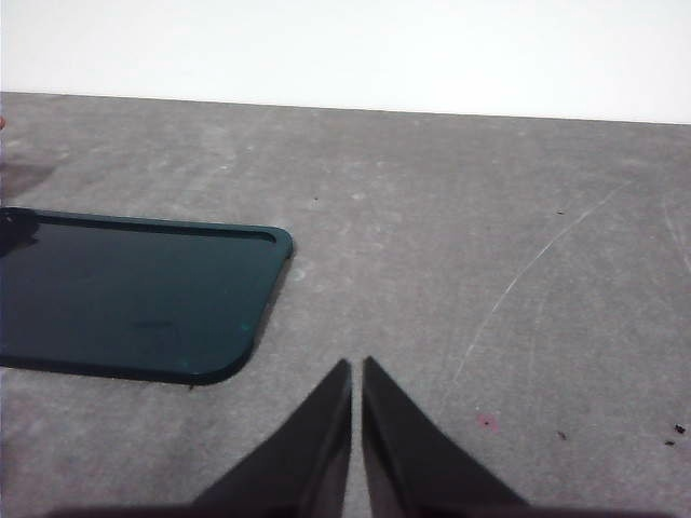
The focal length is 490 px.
What's the distance from my viewpoint to the point at (649, 193) (centimeters)? Use a full sentence. From the lens, the point at (649, 193) is about 48.2 cm away.
What's the distance from my viewpoint to the point at (566, 44) (centimeters)? Use a full sentence. From the lens, the point at (566, 44) is about 62.4 cm away.
What's the distance from my viewpoint to the point at (581, 440) (centimeters)? Use a full sentence. From the lens, the point at (581, 440) is about 24.3 cm away.
What's the distance from my viewpoint to the point at (227, 233) (centimeters)? Use a full sentence. From the lens, the point at (227, 233) is about 39.6 cm away.
What's the distance from my viewpoint to the point at (541, 430) (centimeters)? Use a full sentence. From the lens, the point at (541, 430) is about 24.8 cm away.
What's the distance from my viewpoint to the point at (92, 303) (centimeters)? Use a full sentence. From the lens, the point at (92, 303) is about 32.1 cm away.
